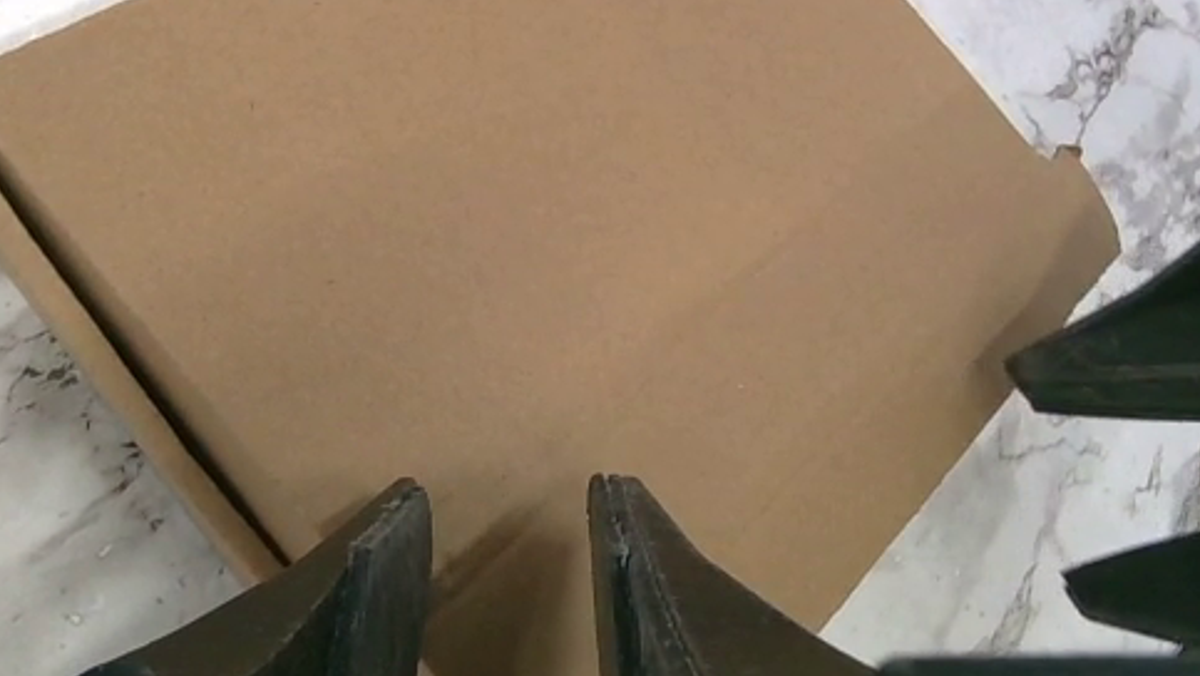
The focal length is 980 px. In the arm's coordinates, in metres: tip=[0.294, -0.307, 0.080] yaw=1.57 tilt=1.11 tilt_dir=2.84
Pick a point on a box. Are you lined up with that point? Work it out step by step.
Box: pixel (560, 165)
Spot straight below the gripper: (481, 498)
Offset right in the picture: about 0.019 m
Offset up in the picture: about 0.062 m
Picture right, in the arm's axes = (cos(yaw), sin(yaw)) = (cos(1.57), sin(1.57)) = (0.001, 1.000)
Picture up, in the arm's axes = (-sin(yaw), cos(yaw)) = (-1.000, 0.001)
Move = offset right * picture right + offset up * picture up = 0.019 * (0.001, 1.000) + 0.062 * (-1.000, 0.001) = (-0.062, 0.019) m
Target = tip + move = (0.294, -0.307) + (-0.062, 0.019) = (0.232, -0.288) m
Length of the move = sqrt((-0.062)^2 + 0.019^2) = 0.065 m
Lined up (within 0.02 m)? 0.065 >= 0.02, so no
